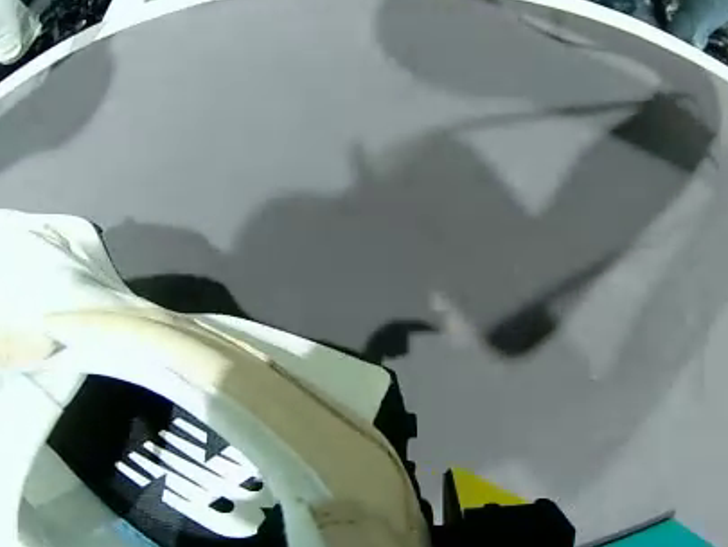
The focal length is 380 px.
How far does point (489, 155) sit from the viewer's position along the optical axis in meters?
0.305

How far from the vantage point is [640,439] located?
0.939 feet

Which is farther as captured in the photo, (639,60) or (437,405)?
(639,60)

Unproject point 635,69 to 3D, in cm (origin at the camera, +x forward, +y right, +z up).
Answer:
(32.0, 30.0, 26.3)

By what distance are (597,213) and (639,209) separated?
0.057 meters

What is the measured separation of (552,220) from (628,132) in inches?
6.03

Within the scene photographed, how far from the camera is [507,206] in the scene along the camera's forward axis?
11.86 inches

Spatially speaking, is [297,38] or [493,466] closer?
[493,466]

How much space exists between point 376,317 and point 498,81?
9.63 inches

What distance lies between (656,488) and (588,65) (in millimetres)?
487

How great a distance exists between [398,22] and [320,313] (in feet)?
0.937

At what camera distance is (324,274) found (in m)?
0.295

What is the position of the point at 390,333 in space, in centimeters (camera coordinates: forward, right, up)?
(29.2, 2.1, -4.6)

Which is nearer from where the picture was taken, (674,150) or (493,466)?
(493,466)

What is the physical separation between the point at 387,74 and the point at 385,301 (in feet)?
0.662

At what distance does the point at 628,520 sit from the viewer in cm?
27.9

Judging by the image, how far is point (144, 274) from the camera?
294 millimetres

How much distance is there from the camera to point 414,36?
315mm

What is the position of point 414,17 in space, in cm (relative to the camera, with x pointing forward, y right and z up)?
(31.7, 3.6, 25.9)

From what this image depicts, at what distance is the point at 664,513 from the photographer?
0.913 ft

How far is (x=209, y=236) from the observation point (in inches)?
11.69
